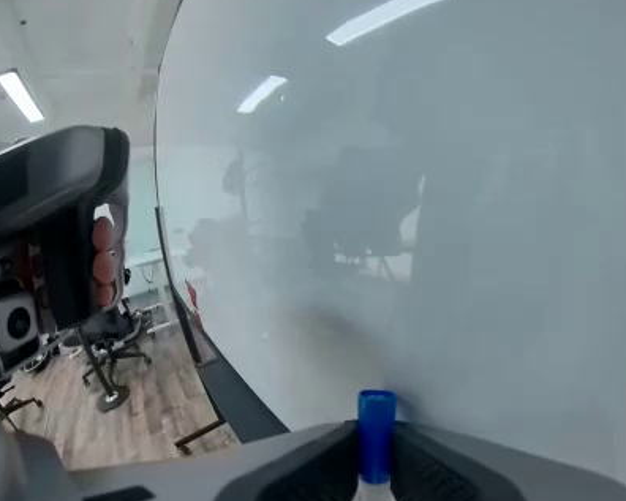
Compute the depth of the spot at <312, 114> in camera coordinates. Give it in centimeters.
12.6 cm or so.

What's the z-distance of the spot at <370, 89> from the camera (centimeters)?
That's 9.4 cm.

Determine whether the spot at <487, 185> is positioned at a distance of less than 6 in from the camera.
Yes.

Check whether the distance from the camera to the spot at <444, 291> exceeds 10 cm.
No.

